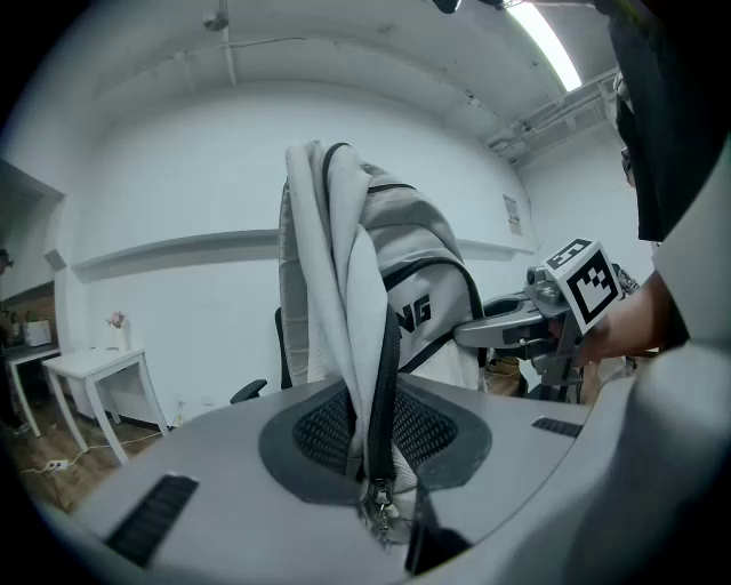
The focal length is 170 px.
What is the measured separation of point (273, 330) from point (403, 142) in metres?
1.879

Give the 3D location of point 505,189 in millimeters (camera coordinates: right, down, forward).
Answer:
(1960, -1462, 1832)

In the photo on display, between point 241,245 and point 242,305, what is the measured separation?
399 millimetres

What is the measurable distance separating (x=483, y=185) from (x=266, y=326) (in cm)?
258.8

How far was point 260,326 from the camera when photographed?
1.001 metres

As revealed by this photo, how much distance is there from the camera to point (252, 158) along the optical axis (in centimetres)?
85.2

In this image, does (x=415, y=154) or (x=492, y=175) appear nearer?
(x=415, y=154)

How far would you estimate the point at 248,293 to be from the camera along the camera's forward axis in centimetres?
98.4

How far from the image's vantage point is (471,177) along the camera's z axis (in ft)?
5.069

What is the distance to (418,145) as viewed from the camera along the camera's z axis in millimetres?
1311

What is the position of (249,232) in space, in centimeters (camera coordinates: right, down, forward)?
(-69.9, -35.7, 88.4)

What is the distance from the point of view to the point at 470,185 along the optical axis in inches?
59.82

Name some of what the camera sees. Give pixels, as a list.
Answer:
- black strap (371, 457)

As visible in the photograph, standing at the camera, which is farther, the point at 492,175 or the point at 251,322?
the point at 492,175

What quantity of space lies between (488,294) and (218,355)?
252.1 centimetres

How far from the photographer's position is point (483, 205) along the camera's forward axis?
1574mm

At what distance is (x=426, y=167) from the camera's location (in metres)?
1.321
